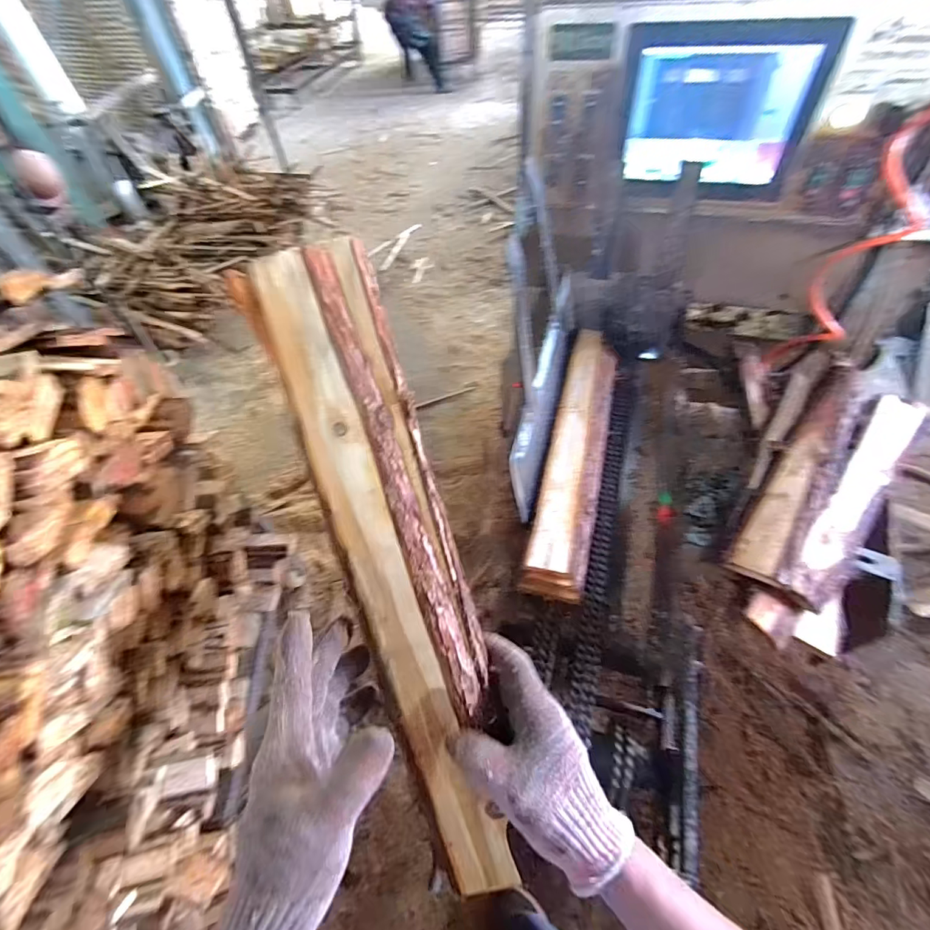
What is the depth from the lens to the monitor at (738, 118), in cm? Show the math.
Edges: (628, 45), (845, 45)
True size across the view ≈ 34.8 cm
Size in the image = 845 - 628 = 217 px
Focal length ≈ 460 px
Depth = focal length · true size / size in the image = 460 · 34.8 / 217 = 73.8 cm
